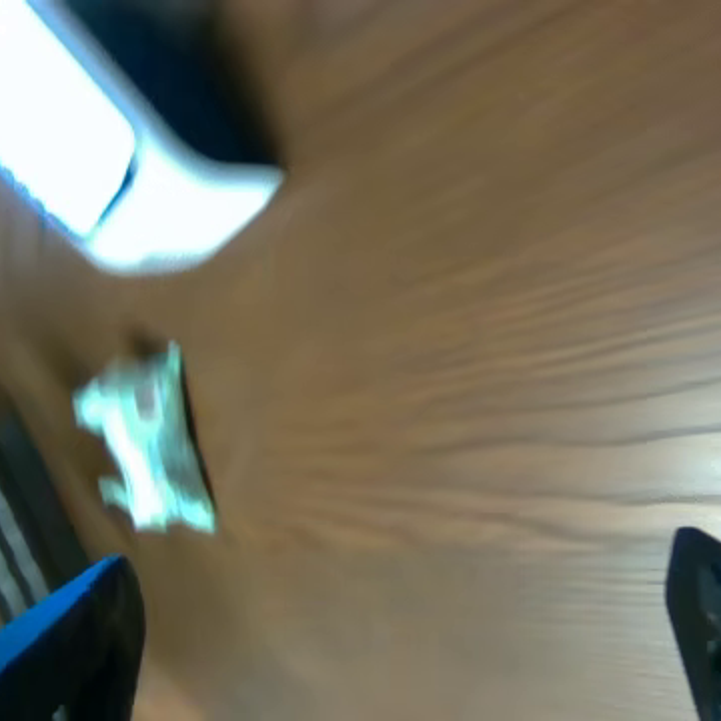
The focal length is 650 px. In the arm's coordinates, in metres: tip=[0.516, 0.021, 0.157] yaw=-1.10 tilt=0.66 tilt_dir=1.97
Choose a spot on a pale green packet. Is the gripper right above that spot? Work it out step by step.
Pale green packet: pixel (131, 407)
Spot straight below the gripper: (690, 317)
Gap right in the picture ≈ -0.310 m
Gap up in the picture ≈ -0.115 m
Picture right, in the arm's axes = (cos(yaw), sin(yaw)) = (cos(-1.10), sin(-1.10)) = (0.454, -0.891)
Picture up, in the arm's axes = (-sin(yaw), cos(yaw)) = (0.891, 0.454)
Move = gap right * picture right + gap up * picture up = -0.310 * (0.454, -0.891) + (-0.115) * (0.891, 0.454) = (-0.243, 0.224) m
Target = tip + move = (0.516, 0.021) + (-0.243, 0.224) = (0.273, 0.245) m
Distance to move = sqrt((-0.243)^2 + 0.224^2) = 0.330 m
Lined up (within 0.02 m)? 0.330 >= 0.02, so no
